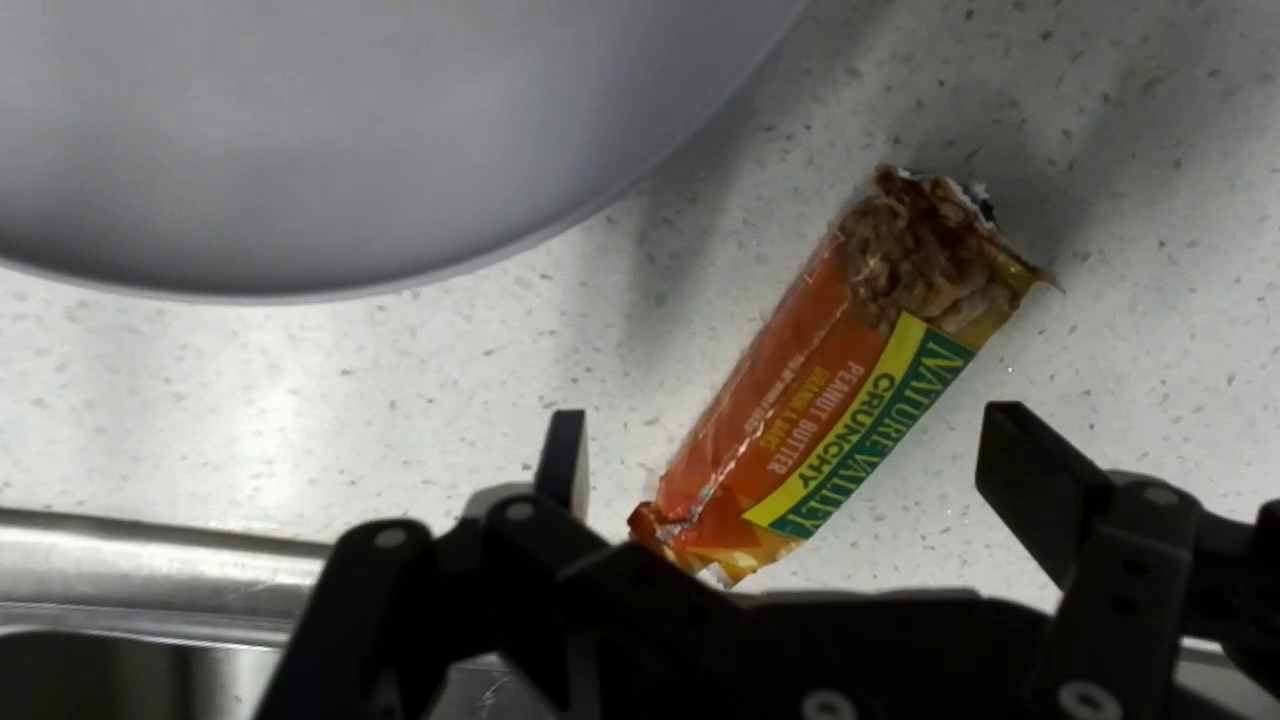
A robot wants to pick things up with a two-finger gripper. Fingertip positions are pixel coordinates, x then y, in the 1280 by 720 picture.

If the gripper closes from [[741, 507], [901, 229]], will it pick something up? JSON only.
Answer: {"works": false, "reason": "too_narrow"}

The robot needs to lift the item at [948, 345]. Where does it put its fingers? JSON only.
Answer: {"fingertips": [[650, 355], [964, 405]]}

